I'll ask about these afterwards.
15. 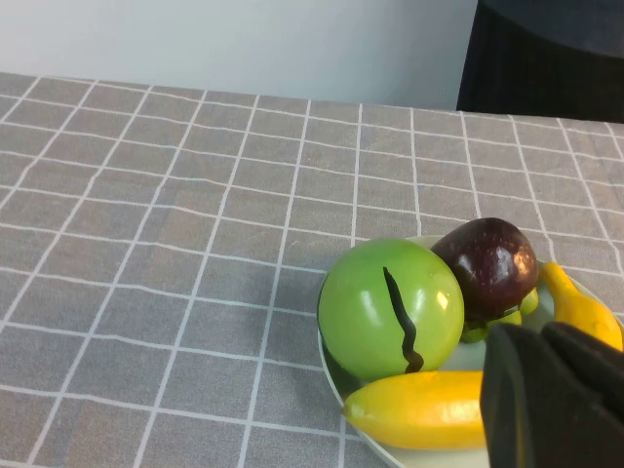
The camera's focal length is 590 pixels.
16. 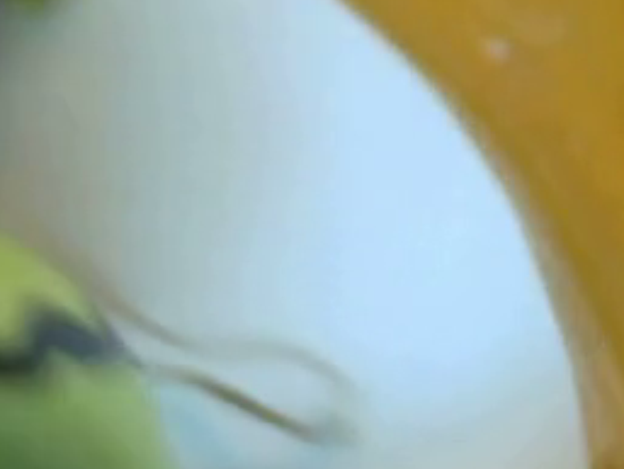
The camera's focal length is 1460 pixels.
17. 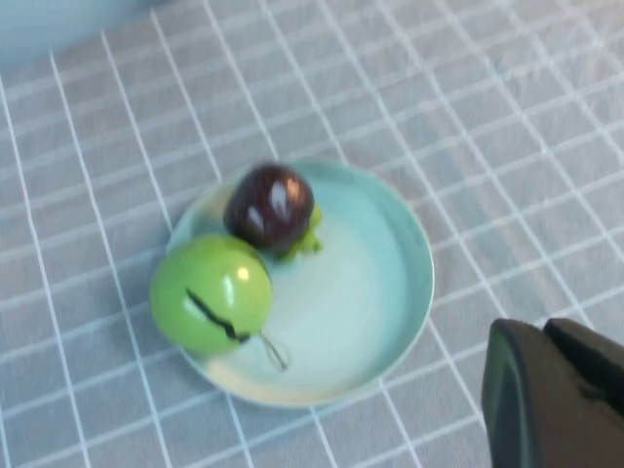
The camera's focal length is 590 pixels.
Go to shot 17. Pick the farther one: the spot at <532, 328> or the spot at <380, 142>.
The farther one is the spot at <380, 142>.

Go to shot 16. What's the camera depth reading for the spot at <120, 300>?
Roughly 210 millimeters.

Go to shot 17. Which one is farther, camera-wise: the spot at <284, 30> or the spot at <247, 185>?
The spot at <284, 30> sits farther back.

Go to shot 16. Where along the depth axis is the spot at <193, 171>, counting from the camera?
That's 203 millimeters.

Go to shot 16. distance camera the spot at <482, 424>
That's 221 millimeters.

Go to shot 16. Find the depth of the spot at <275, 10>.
Roughly 195 millimeters from the viewpoint.

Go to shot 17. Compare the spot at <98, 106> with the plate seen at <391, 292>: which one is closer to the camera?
Going with the plate seen at <391, 292>.

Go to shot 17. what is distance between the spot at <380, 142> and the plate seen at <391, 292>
approx 136 millimeters

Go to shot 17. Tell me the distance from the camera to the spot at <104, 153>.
Somewhere near 513 millimeters.

